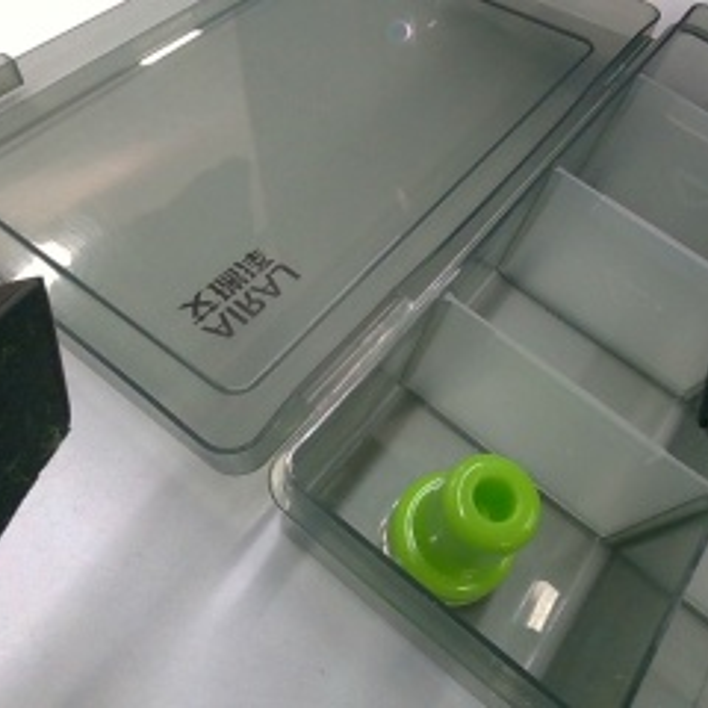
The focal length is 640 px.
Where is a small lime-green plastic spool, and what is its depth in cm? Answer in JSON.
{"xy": [464, 526], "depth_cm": 10.8}
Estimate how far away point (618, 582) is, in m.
0.130
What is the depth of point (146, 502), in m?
0.140
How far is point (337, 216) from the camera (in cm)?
18.5
